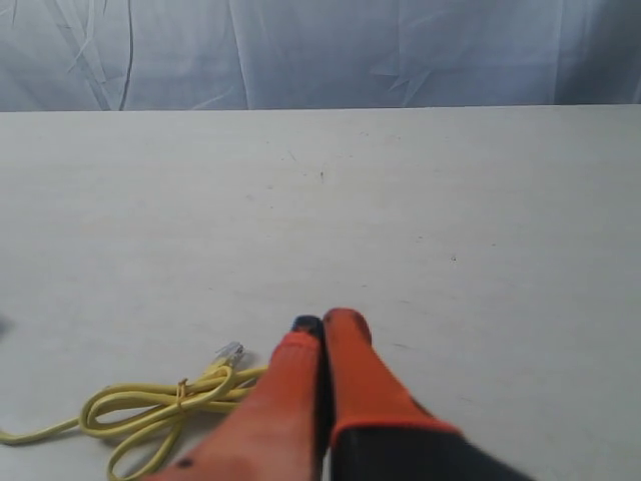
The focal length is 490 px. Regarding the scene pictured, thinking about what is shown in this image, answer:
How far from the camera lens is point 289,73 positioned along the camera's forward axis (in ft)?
2.601

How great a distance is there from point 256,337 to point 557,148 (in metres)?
0.396

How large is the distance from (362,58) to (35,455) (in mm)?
653

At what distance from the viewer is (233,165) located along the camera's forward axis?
1.850 feet

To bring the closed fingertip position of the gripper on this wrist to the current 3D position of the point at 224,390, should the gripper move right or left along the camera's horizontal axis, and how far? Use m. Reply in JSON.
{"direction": "left", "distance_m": 0.057}

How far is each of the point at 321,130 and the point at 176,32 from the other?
33.0cm

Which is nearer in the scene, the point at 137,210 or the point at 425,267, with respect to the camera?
the point at 425,267

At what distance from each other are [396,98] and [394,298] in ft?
1.614

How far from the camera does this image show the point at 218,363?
0.322 m

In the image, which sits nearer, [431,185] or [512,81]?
[431,185]

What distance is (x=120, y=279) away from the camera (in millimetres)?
412

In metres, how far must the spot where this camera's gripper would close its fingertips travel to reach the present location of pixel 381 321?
0.243

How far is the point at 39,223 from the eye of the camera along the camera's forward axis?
1.602 ft

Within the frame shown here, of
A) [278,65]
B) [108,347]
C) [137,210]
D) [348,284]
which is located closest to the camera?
[108,347]

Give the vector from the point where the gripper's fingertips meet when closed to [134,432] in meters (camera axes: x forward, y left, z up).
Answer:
(0.160, 0.105, -0.086)

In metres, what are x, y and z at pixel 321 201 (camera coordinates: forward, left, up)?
(0.490, -0.001, 0.018)

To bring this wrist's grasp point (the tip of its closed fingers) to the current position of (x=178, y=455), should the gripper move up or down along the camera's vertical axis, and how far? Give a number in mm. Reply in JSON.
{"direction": "down", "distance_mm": 100}

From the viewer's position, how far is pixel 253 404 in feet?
0.260

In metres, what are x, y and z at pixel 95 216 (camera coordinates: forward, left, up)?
(0.492, 0.222, 0.003)

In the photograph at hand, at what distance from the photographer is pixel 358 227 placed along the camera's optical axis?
1.476 ft

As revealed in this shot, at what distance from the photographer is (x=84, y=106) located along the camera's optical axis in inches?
34.66

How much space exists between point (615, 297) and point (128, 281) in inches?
14.74

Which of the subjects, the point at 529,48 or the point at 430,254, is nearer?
the point at 430,254

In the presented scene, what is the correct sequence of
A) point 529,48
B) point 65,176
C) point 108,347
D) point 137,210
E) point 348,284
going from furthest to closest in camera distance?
point 529,48 > point 65,176 > point 137,210 > point 348,284 > point 108,347

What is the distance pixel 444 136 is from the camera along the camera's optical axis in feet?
1.930

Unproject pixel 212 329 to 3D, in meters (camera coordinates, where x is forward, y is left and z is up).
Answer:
(0.359, 0.077, -0.079)

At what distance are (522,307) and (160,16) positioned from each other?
2.245 feet
